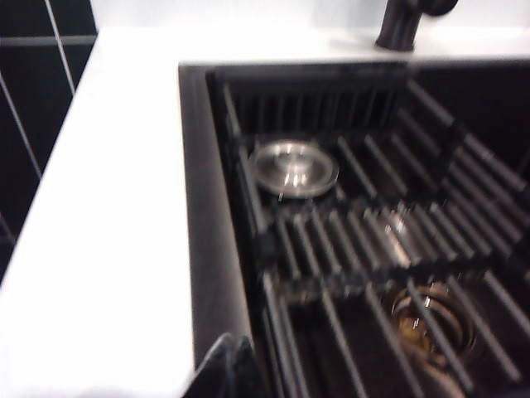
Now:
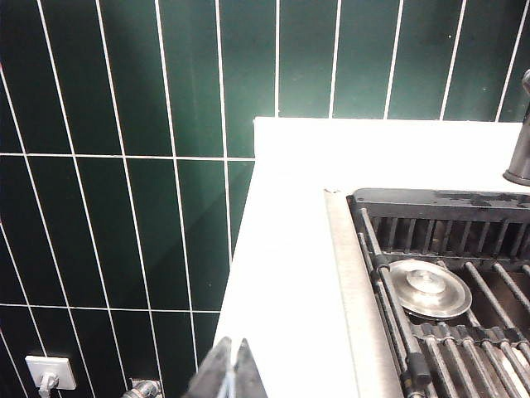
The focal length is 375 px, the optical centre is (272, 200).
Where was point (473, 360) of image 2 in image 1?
[337, 231]
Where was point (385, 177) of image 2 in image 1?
[254, 50]
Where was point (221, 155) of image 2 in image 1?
[52, 34]
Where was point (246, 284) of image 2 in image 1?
[64, 185]
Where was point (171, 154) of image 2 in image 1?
out of view
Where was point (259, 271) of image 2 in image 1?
[84, 167]
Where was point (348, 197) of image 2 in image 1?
[208, 76]
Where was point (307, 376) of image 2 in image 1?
[132, 279]
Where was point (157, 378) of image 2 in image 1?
hidden
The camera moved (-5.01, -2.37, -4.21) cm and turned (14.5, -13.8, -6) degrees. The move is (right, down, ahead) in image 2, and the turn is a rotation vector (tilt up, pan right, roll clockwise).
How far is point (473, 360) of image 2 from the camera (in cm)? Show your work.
In image 1: (337, 231)
Lens distortion: small
Corrected for the turn = (337, 231) rotated by (-14.5, 13.8, 6) degrees = (434, 351)
Disparity in x = 434 - 473 = -39 px
Pixels from centre = 434 - 272 = 162 px
Depth = (focal length × move right - pixels from centre × move ahead) / disparity = (375 × (-5.01) - 162 × (-4.21)) / (-39) = (-1878.75 - (-682.02)) / (-39) = -1196.73 / (-39) = 30.7 cm
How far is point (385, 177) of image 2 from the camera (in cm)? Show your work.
In image 1: (254, 50)
Lens distortion: small
Corrected for the turn = (254, 50) rotated by (-14.5, 13.8, 6) degrees = (354, 154)
Disparity in x = 354 - 385 = -31 px
Pixels from centre = 354 - 272 = 82 px
Depth = (focal length × move right - pixels from centre × move ahead) / disparity = (375 × (-5.01) - 82 × (-4.21)) / (-31) = (-1878.75 - (-345.22)) / (-31) = -1533.53 / (-31) = 49.5 cm
